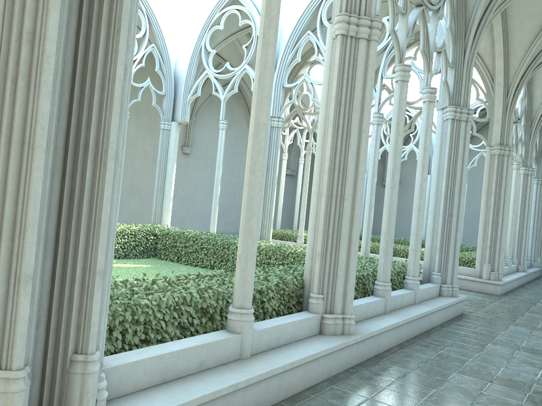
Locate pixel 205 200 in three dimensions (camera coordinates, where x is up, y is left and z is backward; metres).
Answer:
(0.14, 3.06, -21.77)

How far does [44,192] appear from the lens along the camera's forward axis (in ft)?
8.16

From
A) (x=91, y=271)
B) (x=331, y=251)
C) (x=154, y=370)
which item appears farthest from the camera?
(x=331, y=251)

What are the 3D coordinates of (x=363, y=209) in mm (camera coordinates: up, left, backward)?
(-345, -4841, -24461)

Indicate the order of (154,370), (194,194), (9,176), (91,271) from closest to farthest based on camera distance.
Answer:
1. (9,176)
2. (91,271)
3. (154,370)
4. (194,194)

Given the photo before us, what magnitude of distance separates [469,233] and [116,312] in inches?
977

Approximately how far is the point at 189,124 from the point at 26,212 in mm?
18585

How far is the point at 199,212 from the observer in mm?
21527

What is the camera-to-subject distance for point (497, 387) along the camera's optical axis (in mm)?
5189

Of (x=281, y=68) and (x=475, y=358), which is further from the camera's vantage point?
(x=281, y=68)

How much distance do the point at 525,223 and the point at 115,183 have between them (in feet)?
55.9

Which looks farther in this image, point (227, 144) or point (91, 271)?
point (227, 144)

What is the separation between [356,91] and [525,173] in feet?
45.0

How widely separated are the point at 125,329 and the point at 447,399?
3.22 m

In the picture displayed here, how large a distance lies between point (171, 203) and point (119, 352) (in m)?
10.7

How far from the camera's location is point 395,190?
6977 millimetres

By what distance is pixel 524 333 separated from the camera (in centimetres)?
814

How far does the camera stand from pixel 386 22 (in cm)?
1032

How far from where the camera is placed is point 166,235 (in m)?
12.6

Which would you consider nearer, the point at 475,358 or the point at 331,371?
the point at 331,371

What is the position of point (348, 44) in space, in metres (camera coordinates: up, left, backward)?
(1.85, -0.90, -5.45)

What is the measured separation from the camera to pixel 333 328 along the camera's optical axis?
5385 mm

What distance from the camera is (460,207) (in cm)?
922
